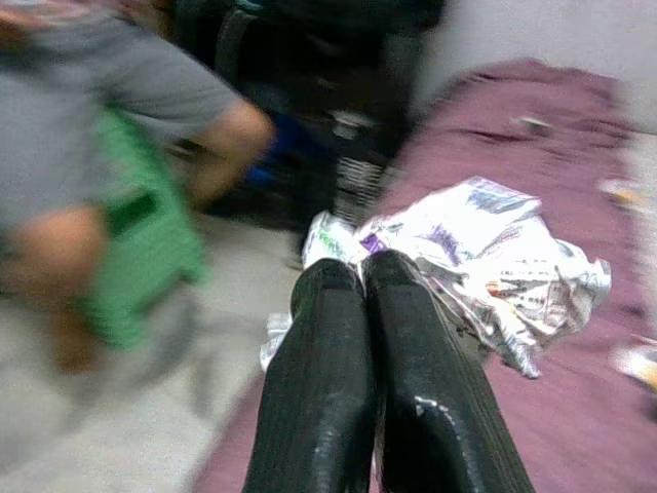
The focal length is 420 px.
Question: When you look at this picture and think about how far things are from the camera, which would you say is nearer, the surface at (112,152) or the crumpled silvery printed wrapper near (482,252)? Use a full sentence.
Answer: Weighing the surface at (112,152) against the crumpled silvery printed wrapper near (482,252) for camera distance, the nearer is the crumpled silvery printed wrapper near (482,252).

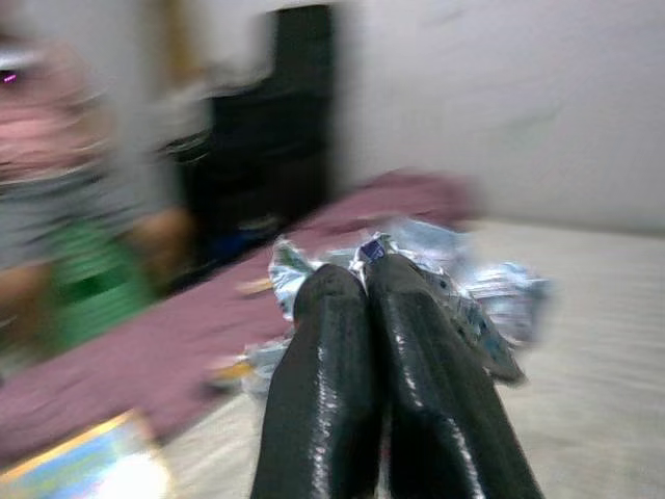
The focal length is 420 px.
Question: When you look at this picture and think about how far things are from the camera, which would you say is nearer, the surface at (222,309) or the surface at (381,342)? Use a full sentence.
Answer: Weighing the surface at (222,309) against the surface at (381,342) for camera distance, the nearer is the surface at (381,342).

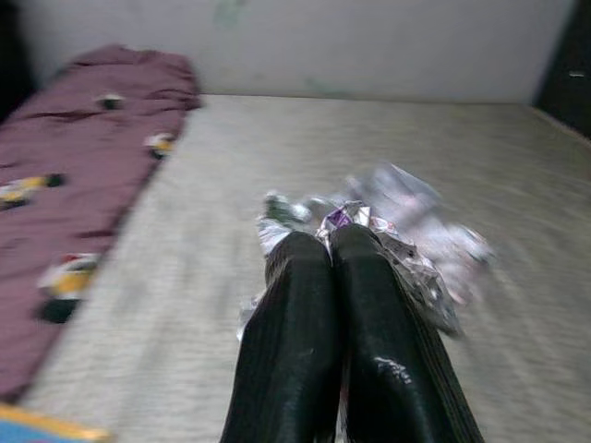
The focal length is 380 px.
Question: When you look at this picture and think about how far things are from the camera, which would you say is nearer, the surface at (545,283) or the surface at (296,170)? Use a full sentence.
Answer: Weighing the surface at (545,283) against the surface at (296,170) for camera distance, the nearer is the surface at (545,283).

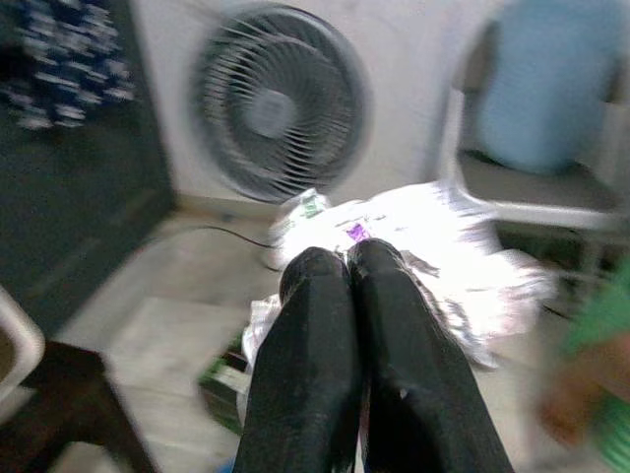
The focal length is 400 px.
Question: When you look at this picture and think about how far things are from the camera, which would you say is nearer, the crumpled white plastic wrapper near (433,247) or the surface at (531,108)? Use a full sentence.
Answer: Weighing the crumpled white plastic wrapper near (433,247) against the surface at (531,108) for camera distance, the nearer is the crumpled white plastic wrapper near (433,247).

